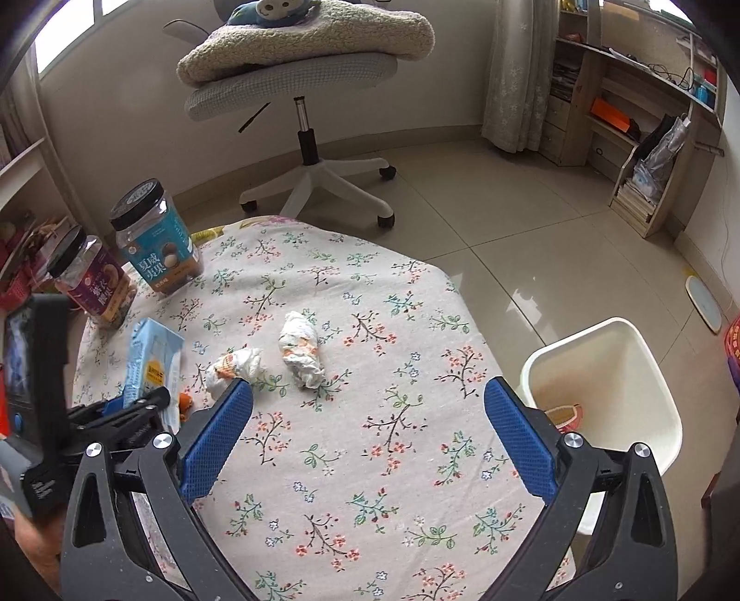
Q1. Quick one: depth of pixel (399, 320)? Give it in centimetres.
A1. 31.0 centimetres.

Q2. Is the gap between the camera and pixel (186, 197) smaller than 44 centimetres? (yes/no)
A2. No.

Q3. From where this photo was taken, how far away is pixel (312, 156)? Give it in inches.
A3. 30.8 inches.

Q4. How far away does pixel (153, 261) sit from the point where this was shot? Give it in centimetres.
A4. 31.4 centimetres.

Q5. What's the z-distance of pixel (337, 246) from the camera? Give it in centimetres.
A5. 44.5 centimetres.

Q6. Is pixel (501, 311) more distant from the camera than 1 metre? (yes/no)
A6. No.

